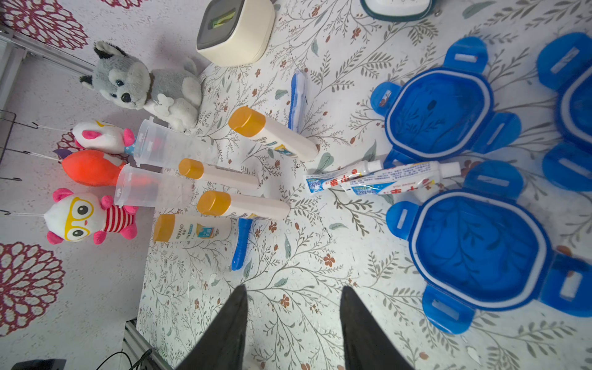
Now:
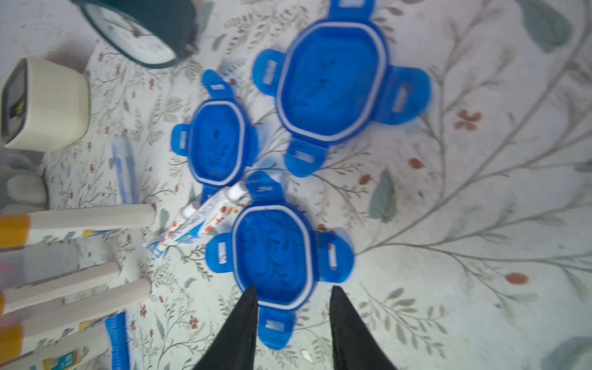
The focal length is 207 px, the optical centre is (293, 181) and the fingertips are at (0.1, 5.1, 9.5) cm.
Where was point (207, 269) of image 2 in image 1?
[366, 224]
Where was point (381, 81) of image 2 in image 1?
out of view
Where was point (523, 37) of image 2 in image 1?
out of view
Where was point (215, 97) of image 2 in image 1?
[451, 68]
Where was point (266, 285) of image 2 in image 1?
[445, 270]
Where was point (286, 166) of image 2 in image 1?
[541, 169]
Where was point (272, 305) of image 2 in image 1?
[453, 291]
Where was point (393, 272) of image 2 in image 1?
out of view
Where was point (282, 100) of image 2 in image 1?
[572, 96]
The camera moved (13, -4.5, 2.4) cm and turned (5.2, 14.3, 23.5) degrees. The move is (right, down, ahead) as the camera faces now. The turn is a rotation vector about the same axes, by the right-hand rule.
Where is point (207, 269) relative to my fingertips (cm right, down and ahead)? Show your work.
Same point in image 1: (366, 224)
Lens distortion: small
With the camera's turn undone = (366, 224) rotated by (-5.2, -14.3, -23.5) degrees = (328, 219)
Shift in x = 328 - 207 = 121 px
Pixels from centre = 328 - 293 = 35 px
Depth = (focal length * move right - pixels from centre * move ahead) / shift = (207 * 13 - 35 * 2.4) / 121 = (2691 - 84) / 121 = 2607 / 121 = 21.5 cm
Right of the camera ~ -9.0 cm
Down from the camera ~ 8.6 cm
From the fingertips = (right, down, depth) - fingertips = (-9.0, 8.6, 21.5) - (0.1, 5.1, 9.5) = (-9.1, 3.5, 12.0) cm
Would the fingertips close on that exact spot? no
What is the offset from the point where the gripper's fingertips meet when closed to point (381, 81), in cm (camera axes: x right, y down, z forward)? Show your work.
Same point in image 1: out of view, so can't triangulate
Estimated depth ~ 13.6 cm
Right of the camera ~ 5.8 cm
Down from the camera ~ -6.1 cm
From the fingertips = (right, down, depth) - fingertips = (5.8, -6.1, 13.6) - (0.1, 5.1, 9.5) = (5.7, -11.2, 4.1) cm
Would the fingertips close on that exact spot? no
